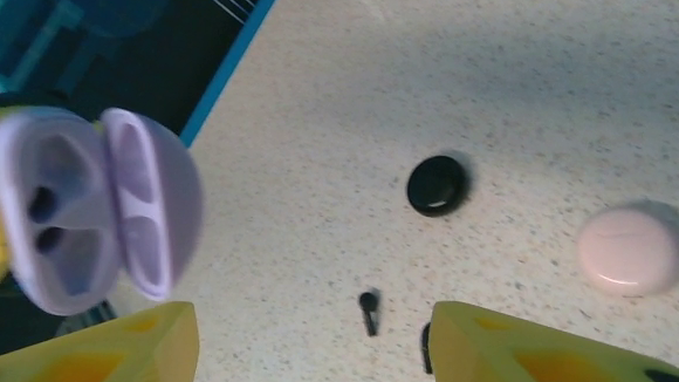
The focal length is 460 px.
Ignore everything else; how wide is the black round case seen at x=437, y=185?

~4.8 cm

What's the camera depth reading for the pink round case seen at x=629, y=249?

~24.1 cm

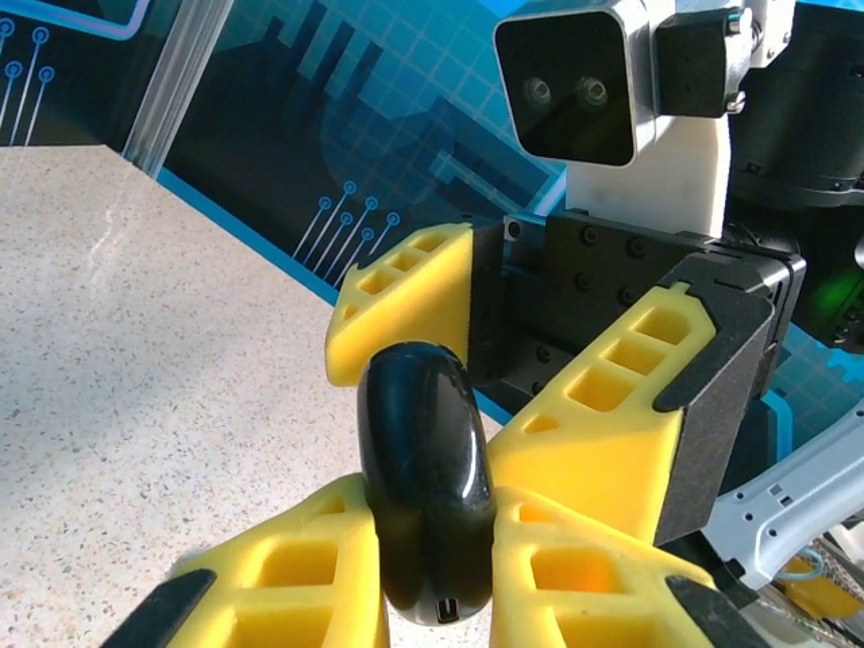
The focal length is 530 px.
Ignore everything else; how wide is the glossy black round charging case seen at x=423, y=473?

~1.9 cm

What's the camera depth reading for the glossy black round charging case seen at x=423, y=473?

~7.4 cm

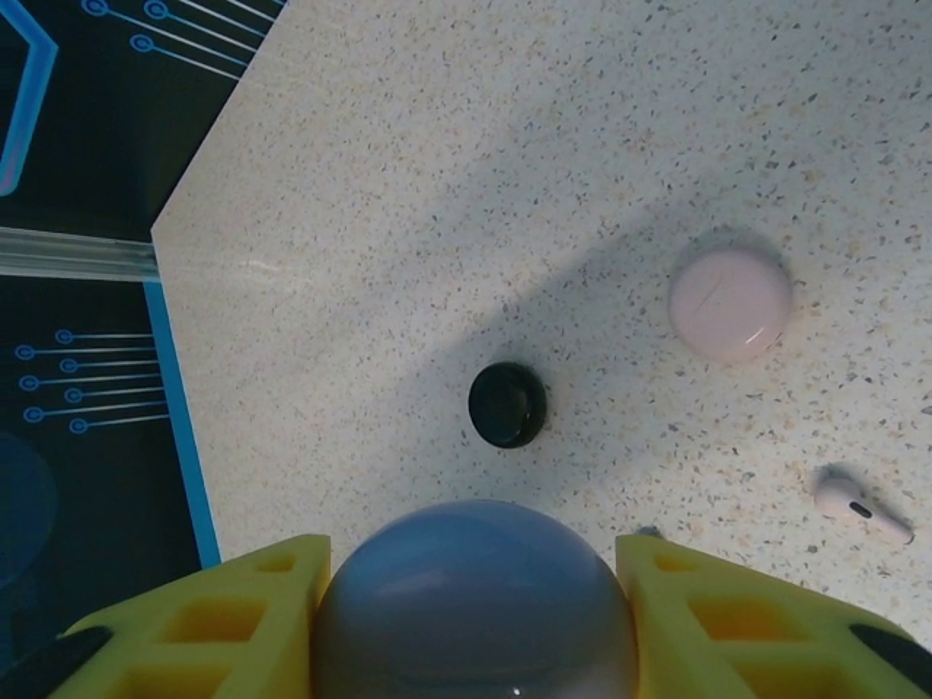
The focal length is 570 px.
Ignore everything else; how wide is the pink case seen at x=731, y=303?

~4.7 cm

What's the camera depth reading for the pink case seen at x=731, y=303?

~23.4 cm

